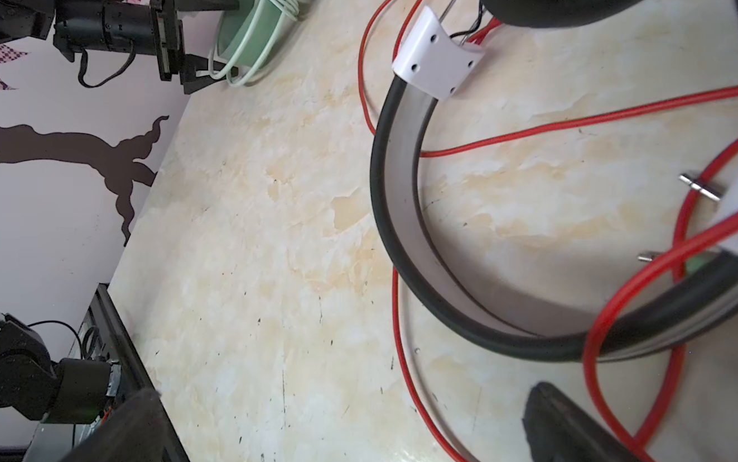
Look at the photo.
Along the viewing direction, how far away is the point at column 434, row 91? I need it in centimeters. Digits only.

21.0

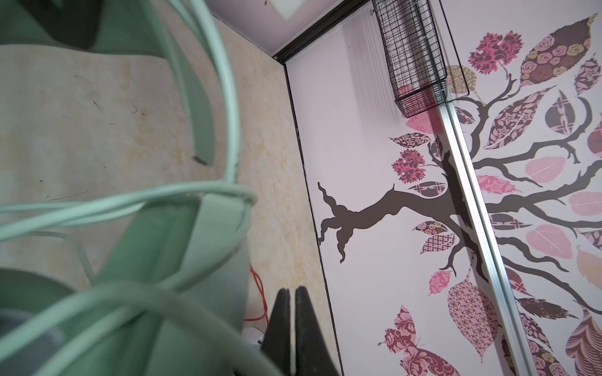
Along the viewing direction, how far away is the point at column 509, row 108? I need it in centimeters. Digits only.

45.6

